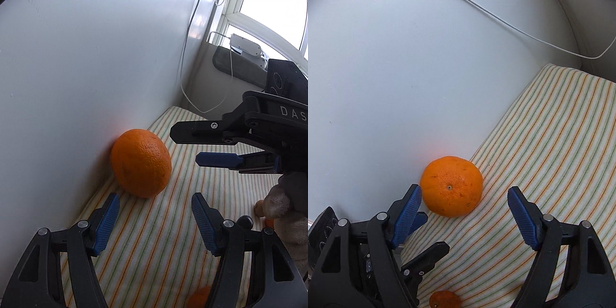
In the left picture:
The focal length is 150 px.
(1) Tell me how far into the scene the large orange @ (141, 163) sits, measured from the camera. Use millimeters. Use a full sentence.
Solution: From where the picture was taken, the large orange @ (141, 163) is about 126 millimetres away.
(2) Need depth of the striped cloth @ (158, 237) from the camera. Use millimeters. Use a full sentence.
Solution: The distance between the lens and the striped cloth @ (158, 237) is 129 millimetres.
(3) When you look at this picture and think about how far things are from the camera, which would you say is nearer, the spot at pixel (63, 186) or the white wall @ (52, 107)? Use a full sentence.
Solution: Depth-wise, of the spot at pixel (63, 186) and the white wall @ (52, 107), the nearer is the white wall @ (52, 107).
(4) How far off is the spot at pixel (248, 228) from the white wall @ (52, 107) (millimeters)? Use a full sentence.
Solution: The real-world distance between the white wall @ (52, 107) and the spot at pixel (248, 228) is approximately 219 millimetres.
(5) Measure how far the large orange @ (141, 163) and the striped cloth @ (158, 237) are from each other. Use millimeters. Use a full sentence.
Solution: distance from the large orange @ (141, 163) to the striped cloth @ (158, 237) is roughly 77 millimetres
